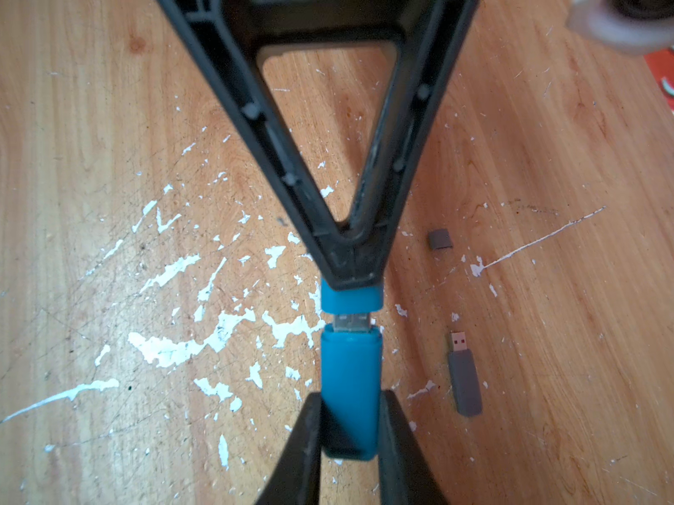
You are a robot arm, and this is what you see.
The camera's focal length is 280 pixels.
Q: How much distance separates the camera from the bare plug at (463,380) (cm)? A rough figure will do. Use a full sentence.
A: In camera coordinates, the bare plug at (463,380) has a depth of 20 cm.
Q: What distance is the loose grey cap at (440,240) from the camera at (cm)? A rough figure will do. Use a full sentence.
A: From where the picture was taken, the loose grey cap at (440,240) is about 23 cm away.
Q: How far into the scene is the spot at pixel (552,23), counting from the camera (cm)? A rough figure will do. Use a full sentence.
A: Seen from the camera, the spot at pixel (552,23) lies at a depth of 34 cm.
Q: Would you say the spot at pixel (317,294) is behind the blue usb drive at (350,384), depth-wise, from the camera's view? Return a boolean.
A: true
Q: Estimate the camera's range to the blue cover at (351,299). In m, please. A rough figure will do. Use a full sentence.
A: In camera coordinates, the blue cover at (351,299) has a depth of 0.09 m.
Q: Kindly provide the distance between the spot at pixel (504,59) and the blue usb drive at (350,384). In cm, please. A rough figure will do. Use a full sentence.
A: A straight line from the spot at pixel (504,59) to the blue usb drive at (350,384) would be 37 cm long.
